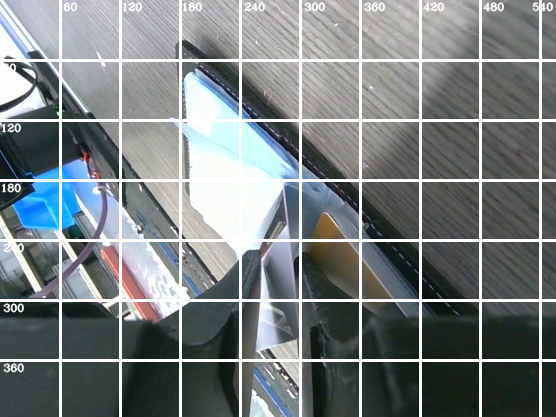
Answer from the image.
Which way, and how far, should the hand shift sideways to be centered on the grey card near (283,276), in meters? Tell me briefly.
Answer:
Looks like 0.003 meters right.
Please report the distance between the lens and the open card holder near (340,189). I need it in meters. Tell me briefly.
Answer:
Maybe 0.120 meters.
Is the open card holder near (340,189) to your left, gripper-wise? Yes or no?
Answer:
no
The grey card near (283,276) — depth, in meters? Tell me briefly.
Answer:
Looks like 0.140 meters.
